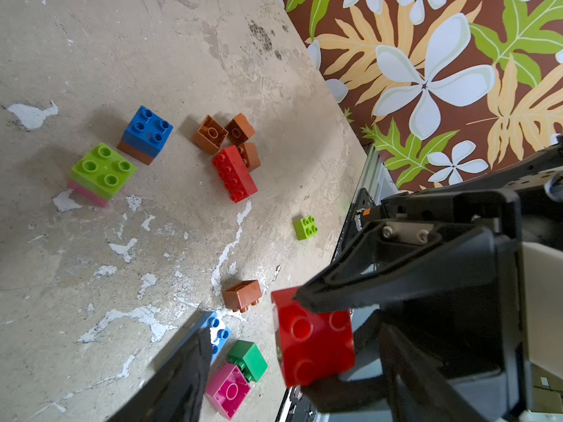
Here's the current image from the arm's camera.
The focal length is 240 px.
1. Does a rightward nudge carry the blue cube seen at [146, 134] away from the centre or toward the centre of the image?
Toward the centre.
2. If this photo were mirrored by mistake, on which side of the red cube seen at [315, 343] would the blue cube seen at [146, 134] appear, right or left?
Right.
